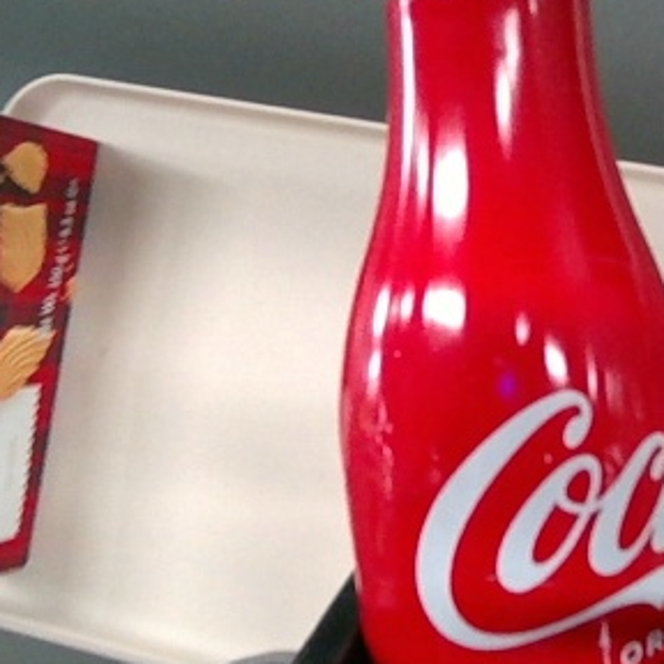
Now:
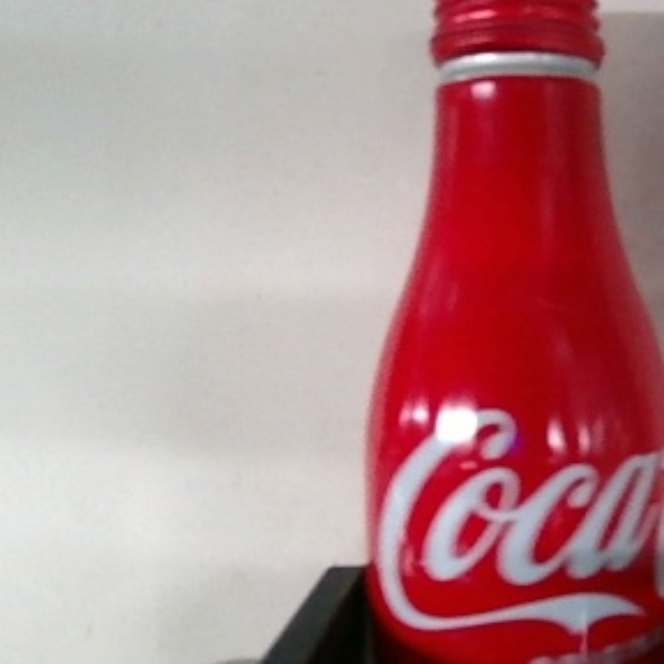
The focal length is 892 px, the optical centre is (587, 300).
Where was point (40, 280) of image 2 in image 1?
[307, 307]
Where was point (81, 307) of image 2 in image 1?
[328, 323]
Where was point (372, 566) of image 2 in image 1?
moved
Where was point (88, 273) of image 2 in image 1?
[334, 306]
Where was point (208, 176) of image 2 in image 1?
hidden
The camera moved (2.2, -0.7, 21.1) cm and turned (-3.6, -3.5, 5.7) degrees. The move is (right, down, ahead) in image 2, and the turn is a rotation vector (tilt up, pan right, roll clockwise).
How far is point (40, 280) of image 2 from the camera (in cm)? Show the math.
In image 1: (307, 307)
Lens distortion: small
Corrected for the turn = (307, 307) rotated by (3.6, 3.5, -5.7) degrees = (365, 276)
Shift in x = 365 - 40 = 325 px
Pixels from centre = 365 - 587 = -222 px
Depth = (focal length * move right - pixels from centre * move ahead) / shift = (892 * 2.2 - (-222) * 21.1) / 325 = (1962.4 - (-4684.2)) / 325 = 6646.6 / 325 = 20.5 cm
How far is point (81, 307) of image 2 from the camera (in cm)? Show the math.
In image 1: (328, 323)
Lens distortion: small
Corrected for the turn = (328, 323) rotated by (3.6, 3.5, -5.7) degrees = (387, 290)
Shift in x = 387 - 81 = 306 px
Pixels from centre = 387 - 587 = -200 px
Depth = (focal length * move right - pixels from centre * move ahead) / shift = (892 * 2.2 - (-200) * 21.1) / 306 = (1962.4 - (-4220)) / 306 = 6182.4 / 306 = 20.2 cm
